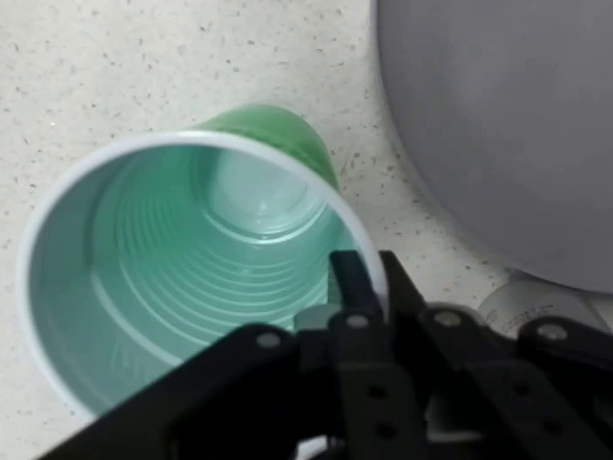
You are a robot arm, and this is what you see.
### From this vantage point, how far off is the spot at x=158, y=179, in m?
0.214 m

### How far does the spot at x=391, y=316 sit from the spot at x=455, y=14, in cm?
16.4 cm

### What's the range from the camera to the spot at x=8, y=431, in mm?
354 mm

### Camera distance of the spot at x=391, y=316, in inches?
5.6 in

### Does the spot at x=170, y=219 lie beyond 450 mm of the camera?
No

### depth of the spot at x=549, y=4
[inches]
10.3 in

